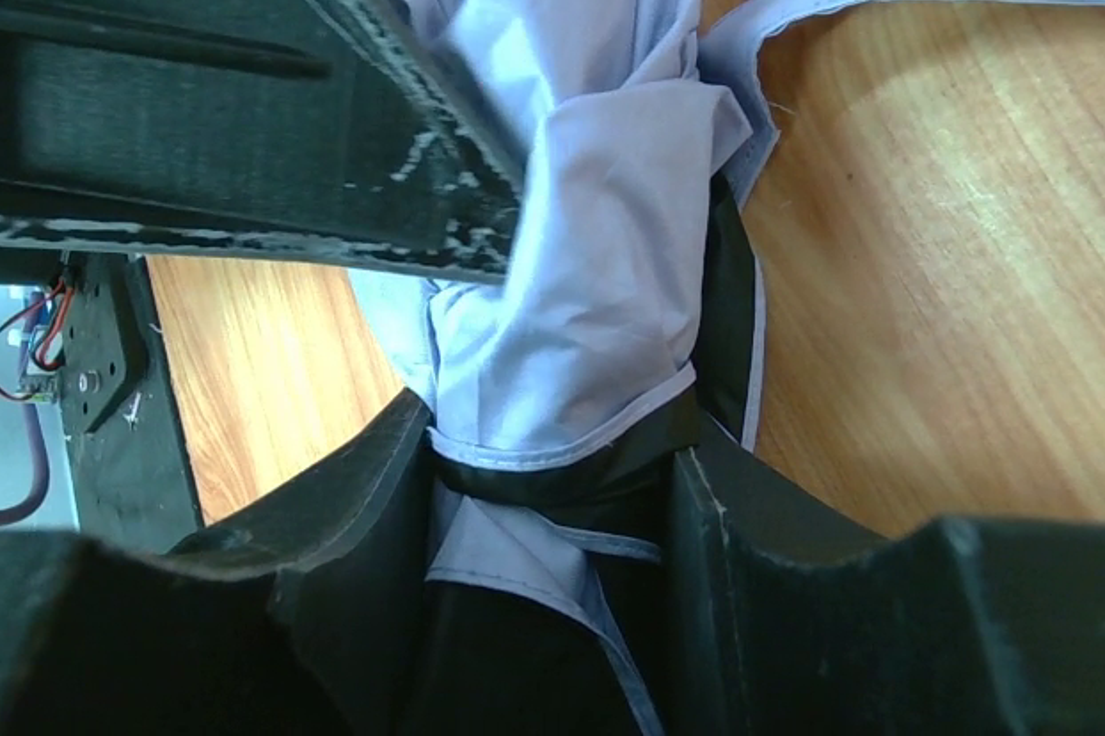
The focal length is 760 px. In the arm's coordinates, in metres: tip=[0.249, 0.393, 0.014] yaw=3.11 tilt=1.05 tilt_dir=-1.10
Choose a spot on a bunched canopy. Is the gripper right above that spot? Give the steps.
Bunched canopy: pixel (583, 239)
Where the gripper would land: (556, 390)
Error right in the image: about 0.045 m
Error up in the image: about 0.026 m
Image right, in the arm's axes = (cos(yaw), sin(yaw)) = (cos(3.11), sin(3.11)) = (-1.000, 0.032)
Image up, in the arm's axes = (-sin(yaw), cos(yaw)) = (-0.032, -1.000)
Move = error right * image right + error up * image up = 0.045 * (-1.000, 0.032) + 0.026 * (-0.032, -1.000) = (-0.046, -0.025) m
Goal = tip + move = (0.249, 0.393) + (-0.046, -0.025) = (0.203, 0.368) m
Distance to move = sqrt((-0.046)^2 + (-0.025)^2) = 0.052 m
Lined up (within 0.02 m)? 0.052 >= 0.02, so no
